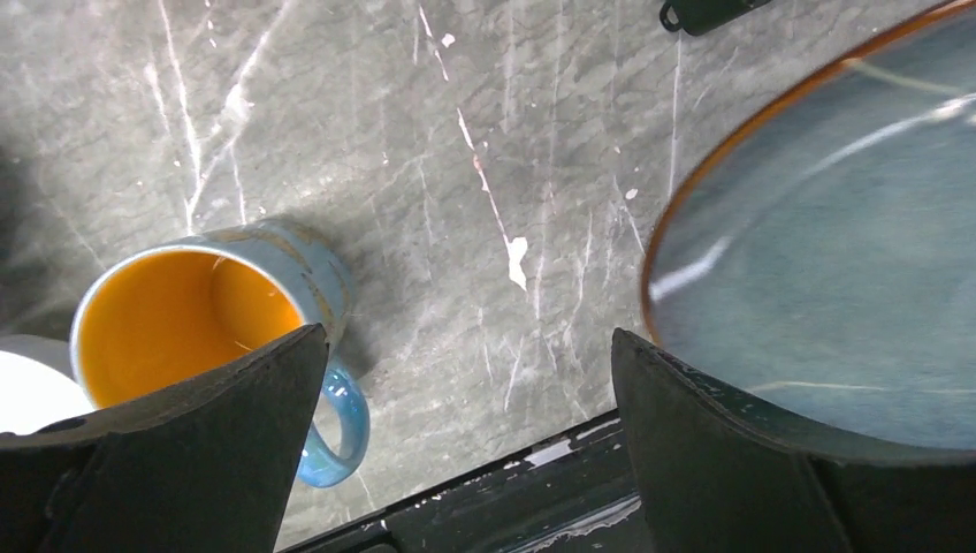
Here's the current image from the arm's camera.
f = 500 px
Would the test x > width / 2 evaluate to true for the blue mug at (212, 293)?
1) yes
2) no

2

If the gripper's lateral error is its position minus the blue mug at (212, 293)'s, with leftward positive in the camera view, is that error positive or negative?
1) negative
2) positive

1

From which side should air be blown at the plate at (808, 290) to move it away from the photo's middle, right or left?
1) right
2) left

2

